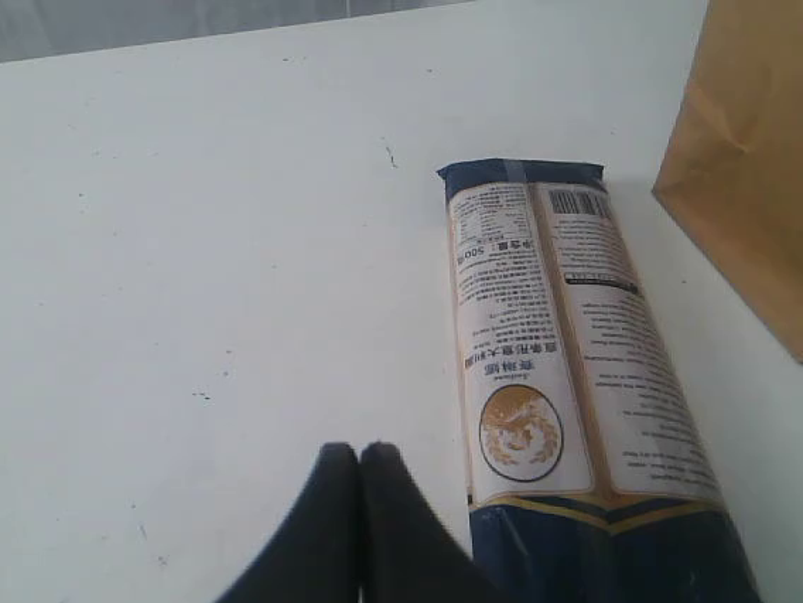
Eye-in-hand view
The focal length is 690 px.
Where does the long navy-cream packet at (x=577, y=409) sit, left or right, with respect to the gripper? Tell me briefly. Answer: Easy: right.
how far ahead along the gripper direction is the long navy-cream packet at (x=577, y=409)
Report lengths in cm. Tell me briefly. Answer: I'd say 12.5 centimetres.
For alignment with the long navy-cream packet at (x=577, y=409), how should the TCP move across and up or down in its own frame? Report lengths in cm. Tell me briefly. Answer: Shift 8.2 centimetres right and 5.2 centimetres down.
